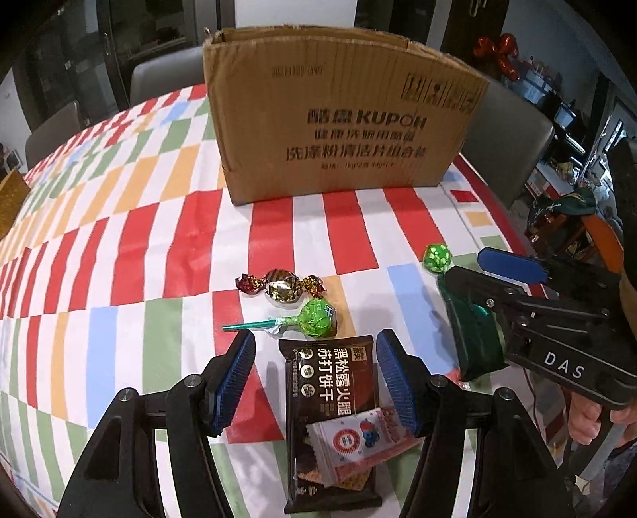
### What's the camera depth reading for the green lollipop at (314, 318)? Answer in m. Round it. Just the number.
0.15

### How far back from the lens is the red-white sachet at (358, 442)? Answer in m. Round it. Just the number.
0.11

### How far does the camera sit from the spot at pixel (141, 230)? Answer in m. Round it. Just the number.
0.20

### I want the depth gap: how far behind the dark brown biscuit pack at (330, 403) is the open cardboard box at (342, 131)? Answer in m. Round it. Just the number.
0.04

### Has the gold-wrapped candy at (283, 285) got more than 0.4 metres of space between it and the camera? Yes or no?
No.

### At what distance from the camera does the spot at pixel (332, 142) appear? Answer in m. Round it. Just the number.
0.18

